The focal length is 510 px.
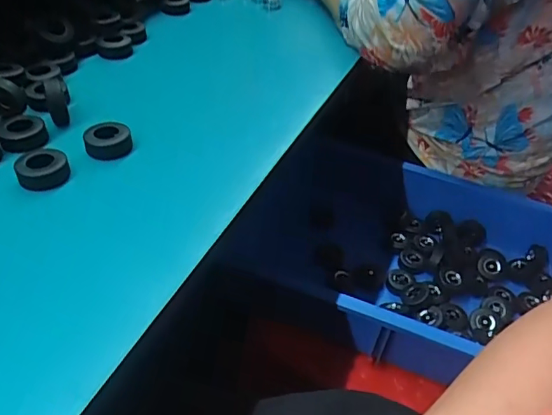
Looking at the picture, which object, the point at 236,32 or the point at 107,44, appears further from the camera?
the point at 236,32

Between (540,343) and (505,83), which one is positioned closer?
(540,343)

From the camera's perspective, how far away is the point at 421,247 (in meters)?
0.726

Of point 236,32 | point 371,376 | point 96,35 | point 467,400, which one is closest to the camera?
point 467,400

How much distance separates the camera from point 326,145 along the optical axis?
0.717 metres

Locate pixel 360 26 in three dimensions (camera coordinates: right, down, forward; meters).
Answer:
(0.104, -0.222, 0.623)

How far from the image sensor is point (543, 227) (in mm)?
715

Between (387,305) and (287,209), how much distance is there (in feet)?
0.589

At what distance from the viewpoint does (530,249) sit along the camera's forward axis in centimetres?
72.6

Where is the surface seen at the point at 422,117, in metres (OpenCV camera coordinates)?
(0.223, -0.137, 0.772)

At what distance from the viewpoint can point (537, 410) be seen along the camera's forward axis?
296 mm

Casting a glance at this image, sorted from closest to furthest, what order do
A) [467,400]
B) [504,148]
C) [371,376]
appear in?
1. [467,400]
2. [371,376]
3. [504,148]

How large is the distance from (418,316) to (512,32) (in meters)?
0.365

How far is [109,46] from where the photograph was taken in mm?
629

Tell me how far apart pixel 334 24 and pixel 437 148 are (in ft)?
0.779

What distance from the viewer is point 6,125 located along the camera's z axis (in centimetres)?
45.4

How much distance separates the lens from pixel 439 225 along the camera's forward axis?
0.763 m

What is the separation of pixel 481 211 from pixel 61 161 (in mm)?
589

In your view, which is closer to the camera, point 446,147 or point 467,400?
point 467,400

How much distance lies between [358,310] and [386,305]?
0.118 metres

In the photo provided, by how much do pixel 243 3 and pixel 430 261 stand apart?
53.4 centimetres

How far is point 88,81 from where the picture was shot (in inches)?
24.31

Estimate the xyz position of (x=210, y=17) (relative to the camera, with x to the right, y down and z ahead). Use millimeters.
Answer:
(-105, -307, 819)
